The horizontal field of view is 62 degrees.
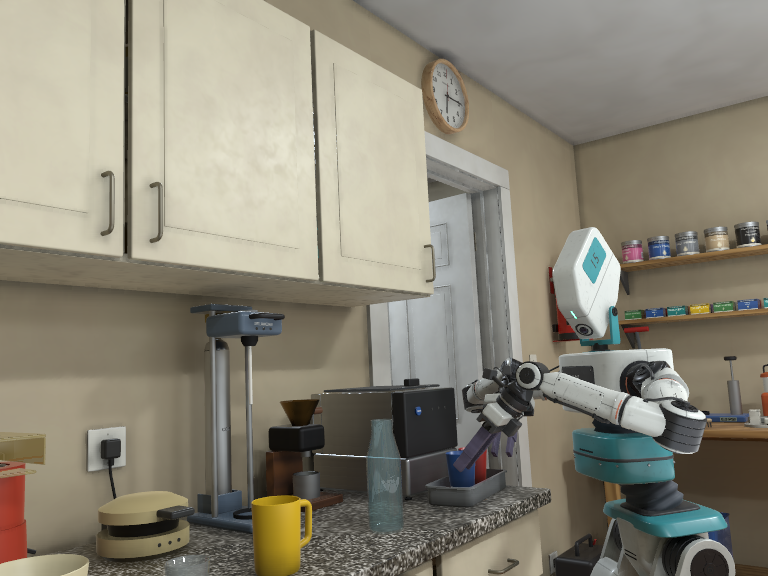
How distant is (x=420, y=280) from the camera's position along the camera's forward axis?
5.881 feet

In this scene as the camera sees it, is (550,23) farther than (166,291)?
Yes

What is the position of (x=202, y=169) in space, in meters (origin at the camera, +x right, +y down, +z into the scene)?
(-0.349, -0.228, 1.233)

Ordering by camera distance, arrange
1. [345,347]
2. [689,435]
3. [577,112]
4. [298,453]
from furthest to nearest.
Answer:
[577,112], [345,347], [298,453], [689,435]

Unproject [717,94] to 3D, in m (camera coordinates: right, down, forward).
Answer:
(1.662, -0.964, 3.192)

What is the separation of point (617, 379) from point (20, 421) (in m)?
1.334

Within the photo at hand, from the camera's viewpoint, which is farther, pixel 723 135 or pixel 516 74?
pixel 723 135

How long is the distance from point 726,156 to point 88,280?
3.208 meters

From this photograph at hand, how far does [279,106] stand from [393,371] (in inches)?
78.06

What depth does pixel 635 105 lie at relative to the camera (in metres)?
3.281

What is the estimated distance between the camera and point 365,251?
1.606 m

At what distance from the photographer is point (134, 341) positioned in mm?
1428

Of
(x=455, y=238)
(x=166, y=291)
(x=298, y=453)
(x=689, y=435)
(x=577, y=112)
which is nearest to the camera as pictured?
(x=689, y=435)

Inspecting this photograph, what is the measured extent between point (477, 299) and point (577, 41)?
117.0cm

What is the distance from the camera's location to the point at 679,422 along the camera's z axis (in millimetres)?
1193

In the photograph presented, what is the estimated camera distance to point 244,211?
1305 mm

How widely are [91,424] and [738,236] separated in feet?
9.799

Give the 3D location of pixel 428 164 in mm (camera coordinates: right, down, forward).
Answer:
(179, -497, 2575)

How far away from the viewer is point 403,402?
1.573 meters

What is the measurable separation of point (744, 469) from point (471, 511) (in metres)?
2.426

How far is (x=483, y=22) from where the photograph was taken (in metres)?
2.419

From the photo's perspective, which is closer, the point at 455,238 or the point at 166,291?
the point at 166,291

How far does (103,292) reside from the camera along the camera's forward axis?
1384mm
